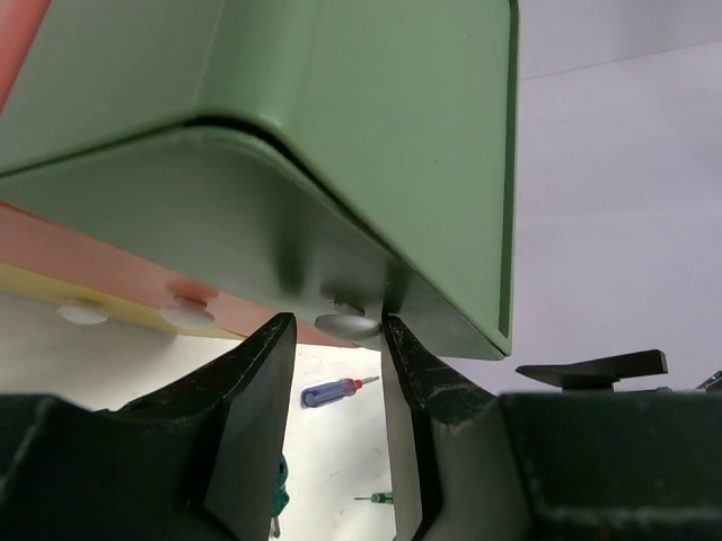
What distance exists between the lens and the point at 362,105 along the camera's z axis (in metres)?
0.084

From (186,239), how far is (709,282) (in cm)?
80.5

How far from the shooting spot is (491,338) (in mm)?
172

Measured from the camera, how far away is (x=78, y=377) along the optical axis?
24.8 cm

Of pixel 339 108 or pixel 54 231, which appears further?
pixel 54 231

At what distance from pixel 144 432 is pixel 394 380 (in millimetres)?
62

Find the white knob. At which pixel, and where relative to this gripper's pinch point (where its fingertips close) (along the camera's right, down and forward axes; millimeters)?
(348, 325), offset (4, -1, -11)

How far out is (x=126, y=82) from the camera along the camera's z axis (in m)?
0.069

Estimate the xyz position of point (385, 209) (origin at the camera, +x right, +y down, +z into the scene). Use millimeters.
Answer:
(7, -13, 90)

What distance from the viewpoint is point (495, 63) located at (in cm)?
20.6

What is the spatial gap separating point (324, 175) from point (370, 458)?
0.558 m

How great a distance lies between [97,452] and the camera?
0.044 m

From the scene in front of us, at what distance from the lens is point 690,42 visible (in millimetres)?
647

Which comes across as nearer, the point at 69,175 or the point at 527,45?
the point at 69,175

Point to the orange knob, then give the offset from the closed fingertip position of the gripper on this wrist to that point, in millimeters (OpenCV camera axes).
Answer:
[186,312], offset (-59, -2, 23)

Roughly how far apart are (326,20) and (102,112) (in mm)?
39

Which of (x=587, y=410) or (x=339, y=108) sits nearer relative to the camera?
(x=587, y=410)

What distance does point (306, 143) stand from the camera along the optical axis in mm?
66

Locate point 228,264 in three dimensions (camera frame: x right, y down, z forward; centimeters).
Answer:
(-3.2, -0.3, 11.4)
